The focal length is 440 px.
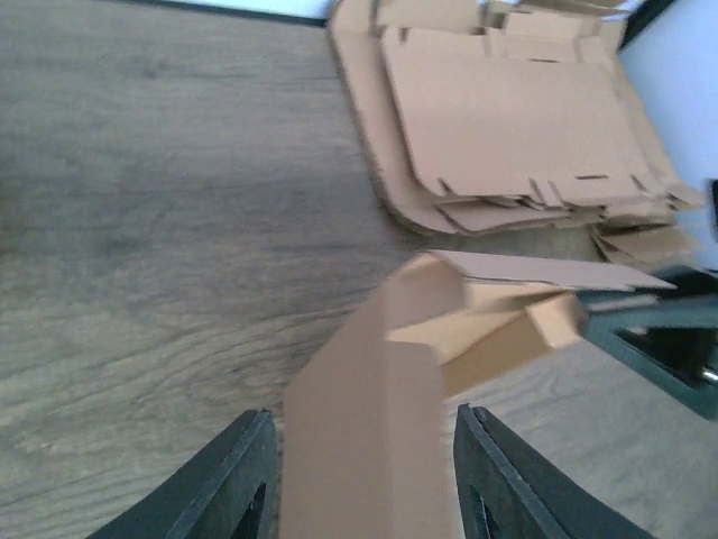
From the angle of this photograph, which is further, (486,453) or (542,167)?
(542,167)

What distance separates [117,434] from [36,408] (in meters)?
0.057

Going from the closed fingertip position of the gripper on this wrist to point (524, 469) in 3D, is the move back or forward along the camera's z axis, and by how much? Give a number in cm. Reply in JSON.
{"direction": "back", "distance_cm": 3.1}

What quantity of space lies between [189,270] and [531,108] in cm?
48.2

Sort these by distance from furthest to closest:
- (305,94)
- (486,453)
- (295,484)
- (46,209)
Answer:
(305,94)
(46,209)
(295,484)
(486,453)

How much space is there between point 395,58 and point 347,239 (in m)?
0.252

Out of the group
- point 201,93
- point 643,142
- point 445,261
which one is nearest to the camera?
point 445,261

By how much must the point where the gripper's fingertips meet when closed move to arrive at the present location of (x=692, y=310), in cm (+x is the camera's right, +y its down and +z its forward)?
(16.8, -1.6, 12.7)

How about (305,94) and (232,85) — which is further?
(305,94)

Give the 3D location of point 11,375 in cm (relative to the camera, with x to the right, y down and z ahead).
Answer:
(-25.1, 7.3, 31.0)

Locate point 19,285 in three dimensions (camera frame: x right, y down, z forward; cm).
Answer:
(-26.2, 0.9, 33.1)

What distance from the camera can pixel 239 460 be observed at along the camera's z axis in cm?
6.9

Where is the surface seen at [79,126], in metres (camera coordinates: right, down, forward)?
(-0.258, -0.133, 0.394)

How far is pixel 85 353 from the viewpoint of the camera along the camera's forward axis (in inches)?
13.05

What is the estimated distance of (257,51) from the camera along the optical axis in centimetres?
50.3

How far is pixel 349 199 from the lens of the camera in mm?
474

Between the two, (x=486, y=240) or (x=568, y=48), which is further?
(x=568, y=48)

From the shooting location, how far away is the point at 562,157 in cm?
57.0

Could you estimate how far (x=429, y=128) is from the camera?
519 millimetres

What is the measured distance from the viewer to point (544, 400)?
0.471m

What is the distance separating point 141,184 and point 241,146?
0.345ft

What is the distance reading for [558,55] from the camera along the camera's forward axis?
0.641 meters

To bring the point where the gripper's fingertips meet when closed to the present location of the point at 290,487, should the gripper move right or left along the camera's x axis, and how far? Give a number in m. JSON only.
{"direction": "left", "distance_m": 0.055}

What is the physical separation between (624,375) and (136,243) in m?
0.554

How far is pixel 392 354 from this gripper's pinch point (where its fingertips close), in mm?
121

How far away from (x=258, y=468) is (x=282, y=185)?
39.5cm

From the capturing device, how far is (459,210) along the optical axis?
50.2cm
